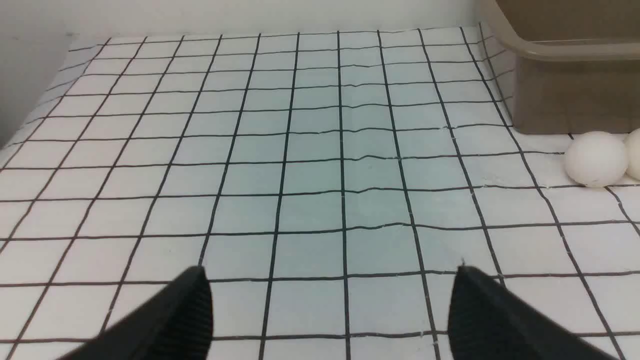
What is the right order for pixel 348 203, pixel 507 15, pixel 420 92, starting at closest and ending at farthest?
pixel 348 203 → pixel 420 92 → pixel 507 15

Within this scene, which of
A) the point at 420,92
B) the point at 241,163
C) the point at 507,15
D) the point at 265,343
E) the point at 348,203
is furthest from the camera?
the point at 507,15

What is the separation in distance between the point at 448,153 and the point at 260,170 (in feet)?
0.501

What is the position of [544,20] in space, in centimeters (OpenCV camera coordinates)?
(23.9, -17.8, 48.9)

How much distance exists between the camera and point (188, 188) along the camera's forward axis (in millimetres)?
345

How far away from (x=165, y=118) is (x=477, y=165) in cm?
27.8

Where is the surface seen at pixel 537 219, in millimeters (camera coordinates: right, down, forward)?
(147, 23, 311)

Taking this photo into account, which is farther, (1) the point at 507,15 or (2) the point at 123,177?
(1) the point at 507,15

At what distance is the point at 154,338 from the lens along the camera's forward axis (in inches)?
3.24

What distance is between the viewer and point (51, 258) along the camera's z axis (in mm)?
297

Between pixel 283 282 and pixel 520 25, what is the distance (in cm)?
39.7

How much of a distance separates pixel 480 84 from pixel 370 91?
10.7cm

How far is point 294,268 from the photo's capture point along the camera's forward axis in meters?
0.286

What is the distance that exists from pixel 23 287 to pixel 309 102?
270 mm

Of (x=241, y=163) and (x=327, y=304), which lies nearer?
(x=327, y=304)

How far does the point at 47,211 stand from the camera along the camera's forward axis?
33.0 cm

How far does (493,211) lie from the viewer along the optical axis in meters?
0.318

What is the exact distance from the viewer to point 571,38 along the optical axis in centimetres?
49.9

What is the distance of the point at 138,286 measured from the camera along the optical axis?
0.916 feet

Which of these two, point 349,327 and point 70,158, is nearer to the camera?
point 349,327

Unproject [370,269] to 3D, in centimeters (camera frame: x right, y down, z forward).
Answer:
(3.0, 5.3, 28.3)

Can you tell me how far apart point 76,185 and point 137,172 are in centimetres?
4.5

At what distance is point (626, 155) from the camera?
12.58 inches
